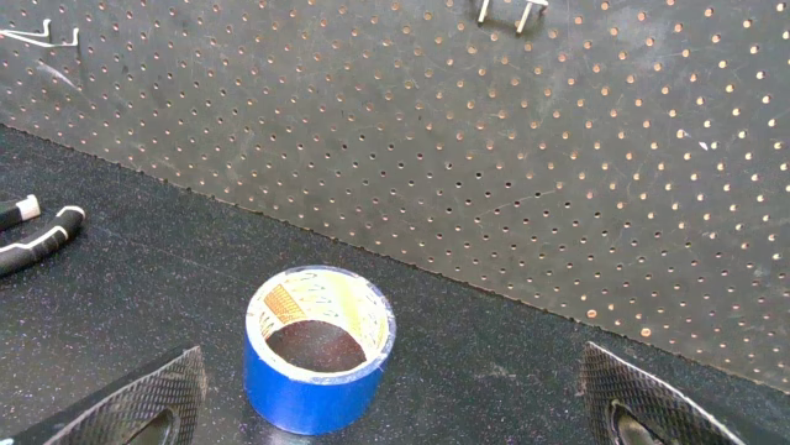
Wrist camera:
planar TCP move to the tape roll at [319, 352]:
left 5.4 centimeters and down 13.6 centimeters
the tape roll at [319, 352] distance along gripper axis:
13.1 centimeters
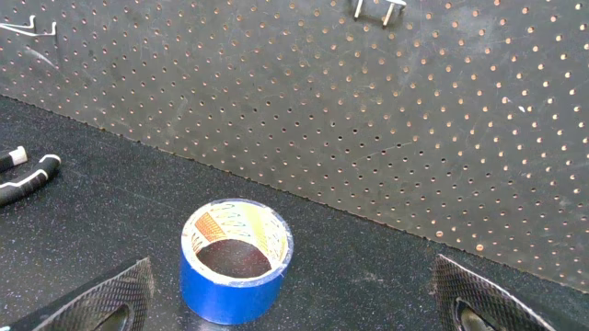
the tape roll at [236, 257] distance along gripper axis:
13.6 centimeters
